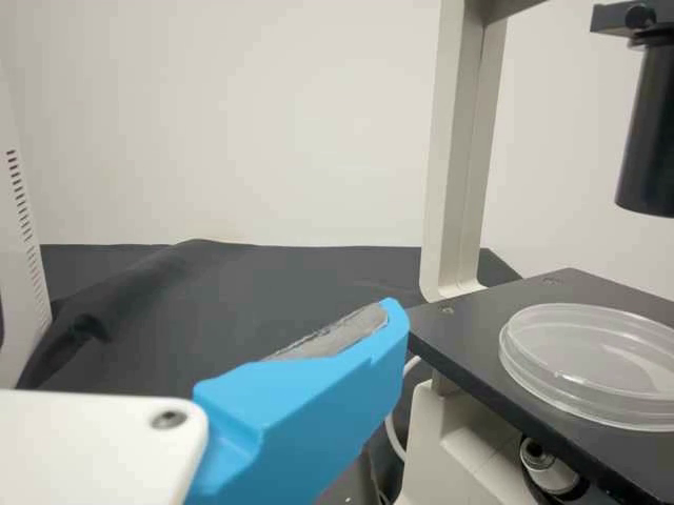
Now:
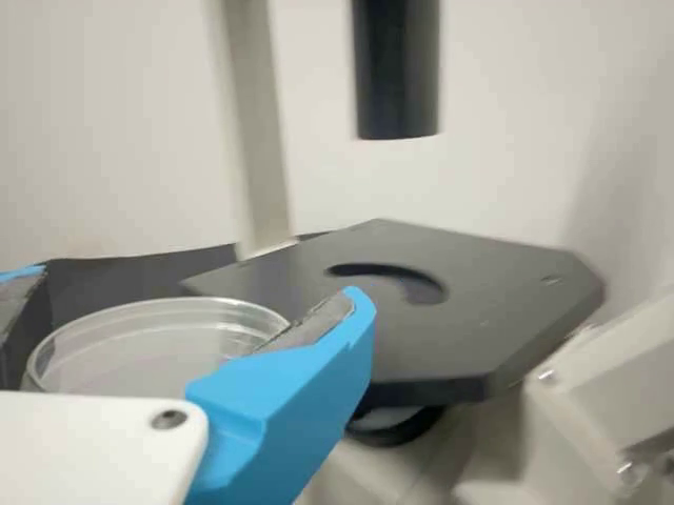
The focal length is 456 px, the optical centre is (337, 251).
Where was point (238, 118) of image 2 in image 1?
[444, 185]
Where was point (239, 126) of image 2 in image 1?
[443, 193]
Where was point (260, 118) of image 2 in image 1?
[463, 187]
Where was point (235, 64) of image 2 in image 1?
[454, 137]
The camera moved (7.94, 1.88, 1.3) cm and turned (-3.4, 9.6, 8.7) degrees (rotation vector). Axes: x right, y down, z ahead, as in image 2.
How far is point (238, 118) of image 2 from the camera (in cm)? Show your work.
In image 1: (444, 185)
Lens distortion: small
With the camera's turn undone = (444, 185) rotated by (3.4, -9.6, -8.7) degrees = (354, 149)
Parallax in x = 354 − 238 = 116 px
Pixels from centre = 354 − 337 = 17 px
Depth = (focal length × move right − pixels from centre × move ahead) / parallax = (456 × 7.94 − 17 × 1.3) / 116 = (3620.64 − 22.1) / 116 = 3598.54 / 116 = 31.0 cm
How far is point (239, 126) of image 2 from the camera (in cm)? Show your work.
In image 1: (443, 193)
Lens distortion: small
With the camera's turn undone = (443, 193) rotated by (3.4, -9.6, -8.7) degrees = (354, 157)
Parallax in x = 354 − 239 = 115 px
Pixels from centre = 354 − 337 = 17 px
Depth = (focal length × move right − pixels from centre × move ahead) / parallax = (456 × 7.94 − 17 × 1.3) / 115 = (3620.64 − 22.1) / 115 = 3598.54 / 115 = 31.3 cm
